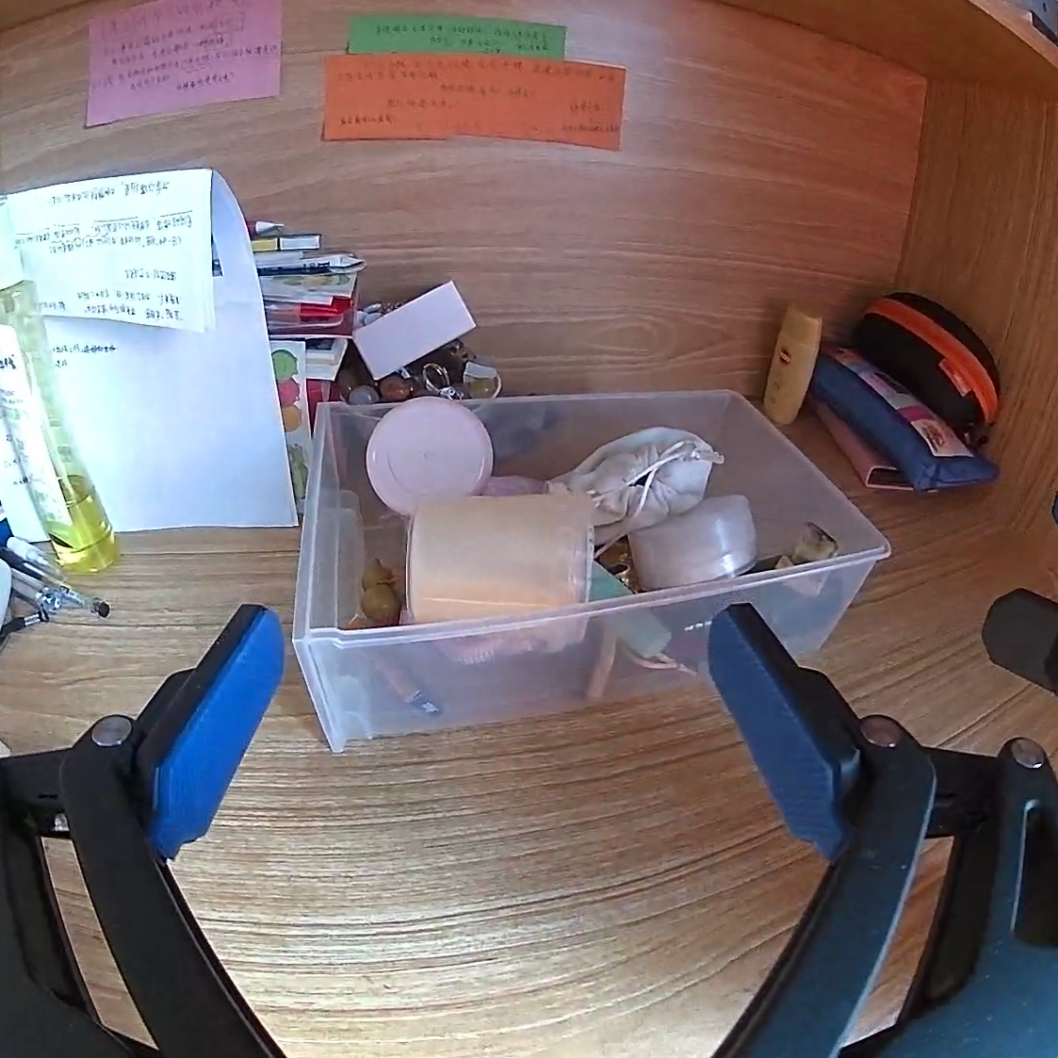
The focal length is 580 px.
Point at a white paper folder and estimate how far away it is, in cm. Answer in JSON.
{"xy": [196, 430], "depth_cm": 29.3}
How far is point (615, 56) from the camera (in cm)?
33.3
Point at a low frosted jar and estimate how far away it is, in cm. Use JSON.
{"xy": [695, 538], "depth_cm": 26.2}
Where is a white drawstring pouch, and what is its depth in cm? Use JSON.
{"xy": [643, 472], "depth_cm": 28.3}
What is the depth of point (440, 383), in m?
0.367
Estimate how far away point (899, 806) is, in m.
0.051
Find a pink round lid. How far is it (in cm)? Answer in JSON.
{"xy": [429, 448], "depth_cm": 27.7}
